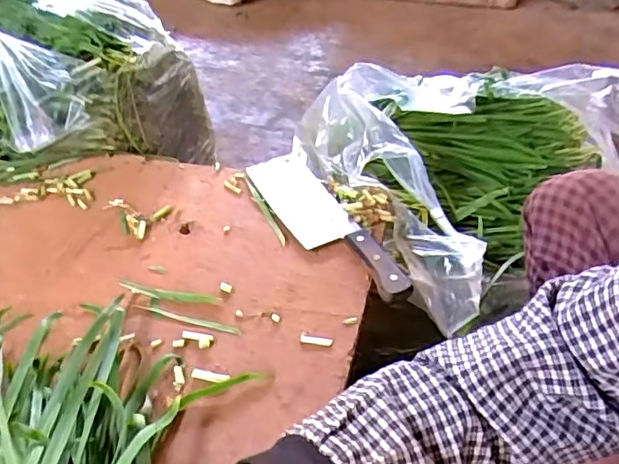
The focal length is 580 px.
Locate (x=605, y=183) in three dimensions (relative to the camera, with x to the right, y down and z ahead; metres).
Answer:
(0.295, -0.048, 0.575)

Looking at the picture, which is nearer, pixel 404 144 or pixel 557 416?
pixel 557 416

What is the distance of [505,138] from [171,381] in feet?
2.085

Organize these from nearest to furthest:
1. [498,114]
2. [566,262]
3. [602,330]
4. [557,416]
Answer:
[602,330] < [557,416] < [566,262] < [498,114]

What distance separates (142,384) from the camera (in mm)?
491

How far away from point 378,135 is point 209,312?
30.1cm

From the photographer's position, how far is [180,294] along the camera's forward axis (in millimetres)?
569

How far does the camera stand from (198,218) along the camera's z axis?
0.666 metres

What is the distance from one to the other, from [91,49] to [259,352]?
1.775 feet

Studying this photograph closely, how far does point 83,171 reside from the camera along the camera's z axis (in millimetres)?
758

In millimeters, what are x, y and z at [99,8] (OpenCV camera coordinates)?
(-313, -332, 858)

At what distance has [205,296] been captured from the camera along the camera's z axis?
0.567 m

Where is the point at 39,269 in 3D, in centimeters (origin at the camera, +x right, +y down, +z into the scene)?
(-28.7, 4.0, 61.4)

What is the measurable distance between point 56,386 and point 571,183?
1.705 feet

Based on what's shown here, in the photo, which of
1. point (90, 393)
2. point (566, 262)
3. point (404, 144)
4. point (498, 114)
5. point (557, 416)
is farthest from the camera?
point (498, 114)

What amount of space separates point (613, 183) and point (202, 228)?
1.415 feet

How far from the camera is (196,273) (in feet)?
1.958

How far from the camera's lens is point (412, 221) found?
679 millimetres

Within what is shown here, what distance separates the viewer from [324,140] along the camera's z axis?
31.02 inches

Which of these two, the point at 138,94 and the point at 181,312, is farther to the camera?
the point at 138,94

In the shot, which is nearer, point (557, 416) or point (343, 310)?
point (557, 416)

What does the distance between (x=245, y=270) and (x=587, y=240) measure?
33.9 cm

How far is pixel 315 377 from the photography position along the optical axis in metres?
0.496
